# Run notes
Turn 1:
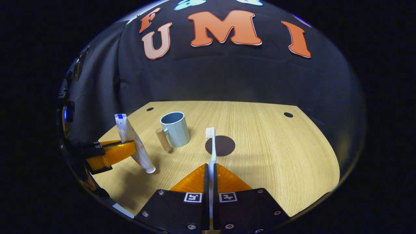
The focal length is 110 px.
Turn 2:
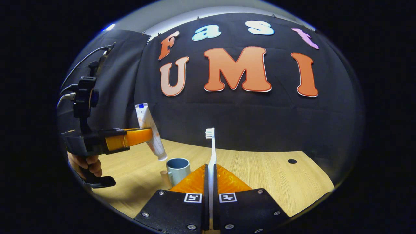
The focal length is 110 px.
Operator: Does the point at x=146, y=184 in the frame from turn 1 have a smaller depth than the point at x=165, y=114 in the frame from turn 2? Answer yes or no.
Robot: Yes.
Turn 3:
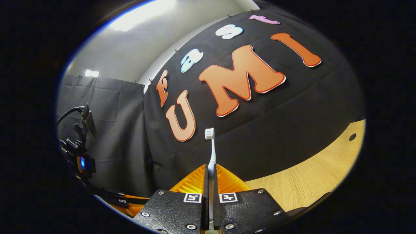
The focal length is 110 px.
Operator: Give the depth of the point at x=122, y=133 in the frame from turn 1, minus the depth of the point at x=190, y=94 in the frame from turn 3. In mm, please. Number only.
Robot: -479
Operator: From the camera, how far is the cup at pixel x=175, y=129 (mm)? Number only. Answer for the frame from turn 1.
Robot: 256
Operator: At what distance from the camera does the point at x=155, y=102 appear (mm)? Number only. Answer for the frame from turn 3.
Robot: 925
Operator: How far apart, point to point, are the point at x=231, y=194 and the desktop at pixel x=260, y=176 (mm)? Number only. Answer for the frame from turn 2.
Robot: 326
